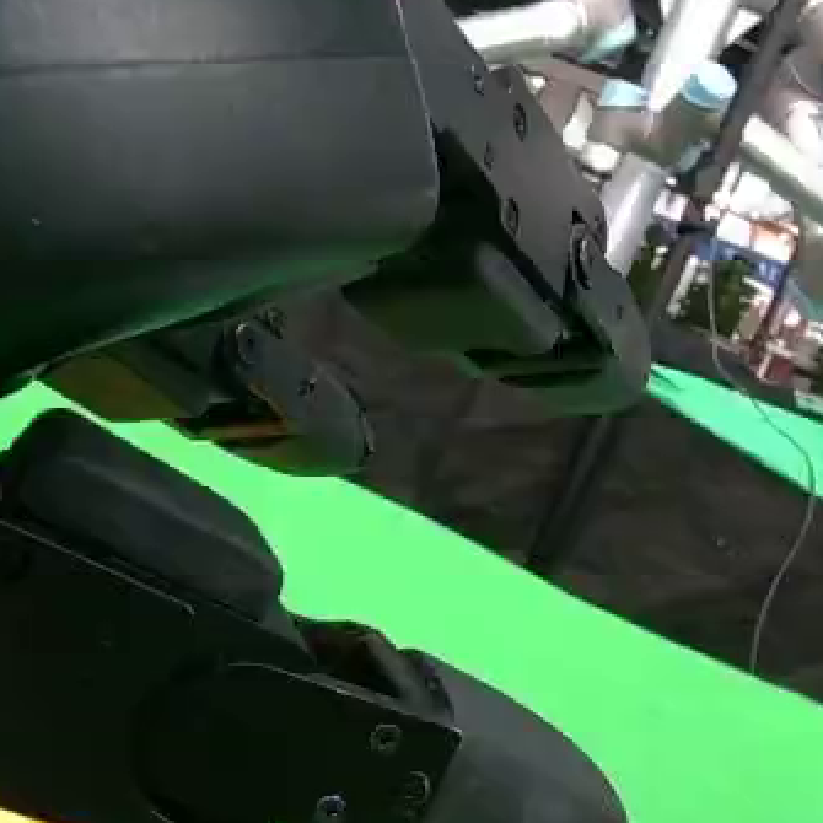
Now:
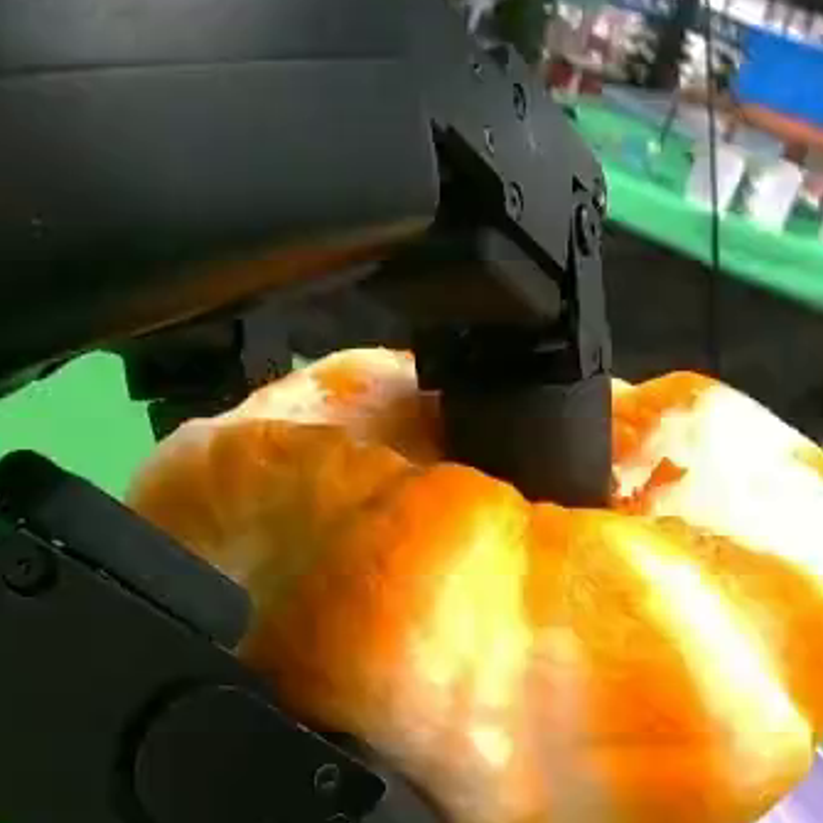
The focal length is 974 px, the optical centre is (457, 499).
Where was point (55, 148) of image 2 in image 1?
on the gripper
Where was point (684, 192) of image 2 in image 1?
out of view
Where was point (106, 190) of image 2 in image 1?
on the gripper
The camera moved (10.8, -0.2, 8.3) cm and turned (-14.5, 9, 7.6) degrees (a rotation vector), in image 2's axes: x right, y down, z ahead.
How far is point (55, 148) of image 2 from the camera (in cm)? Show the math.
Match in image 1: it moves with the camera, so can't triangulate
Estimated depth: about 6.0 cm
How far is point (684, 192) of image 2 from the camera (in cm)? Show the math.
Match in image 1: out of view, so can't triangulate
Estimated depth: about 96.8 cm
